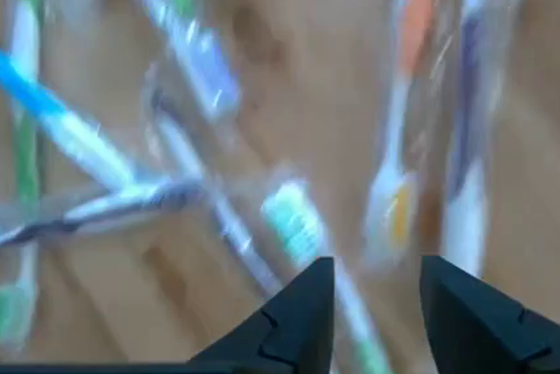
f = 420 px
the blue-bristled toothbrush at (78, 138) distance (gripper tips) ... 16.1cm
